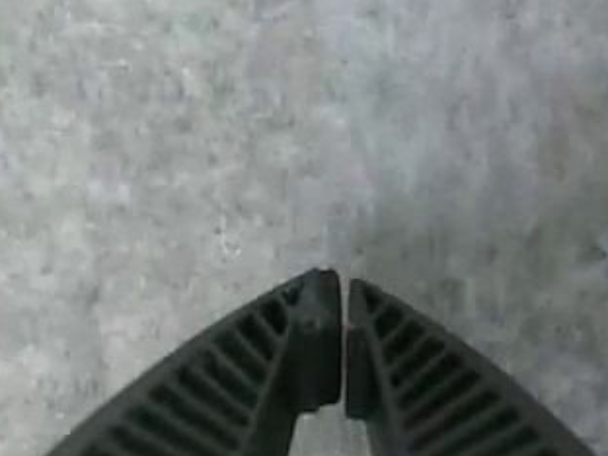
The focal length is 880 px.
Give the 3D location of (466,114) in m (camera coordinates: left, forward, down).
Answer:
(-0.026, 0.140, -0.018)

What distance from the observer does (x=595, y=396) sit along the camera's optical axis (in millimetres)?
136

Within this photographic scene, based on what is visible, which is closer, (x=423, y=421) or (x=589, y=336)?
(x=423, y=421)

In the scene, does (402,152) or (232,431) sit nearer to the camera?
(232,431)

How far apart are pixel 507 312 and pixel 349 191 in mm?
32

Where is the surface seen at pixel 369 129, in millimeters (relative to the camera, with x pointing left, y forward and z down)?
(-11, 142, -16)

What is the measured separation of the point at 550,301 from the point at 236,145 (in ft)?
0.185

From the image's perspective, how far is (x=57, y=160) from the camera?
0.148 meters

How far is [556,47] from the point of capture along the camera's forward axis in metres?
0.138

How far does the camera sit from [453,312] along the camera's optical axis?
0.457 ft

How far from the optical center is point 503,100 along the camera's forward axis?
0.139 meters

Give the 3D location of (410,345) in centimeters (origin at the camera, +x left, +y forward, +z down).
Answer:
(-1.4, 11.6, 1.5)

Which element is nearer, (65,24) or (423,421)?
(423,421)

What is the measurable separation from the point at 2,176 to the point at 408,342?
7.3cm

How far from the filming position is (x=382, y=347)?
0.116 meters

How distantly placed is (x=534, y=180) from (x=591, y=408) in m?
0.037

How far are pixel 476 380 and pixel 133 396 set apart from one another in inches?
1.60

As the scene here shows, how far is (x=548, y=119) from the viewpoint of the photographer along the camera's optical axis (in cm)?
13.8

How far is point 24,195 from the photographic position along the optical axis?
0.148 metres

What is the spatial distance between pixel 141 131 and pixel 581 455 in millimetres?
87

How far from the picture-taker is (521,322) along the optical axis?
5.43 inches
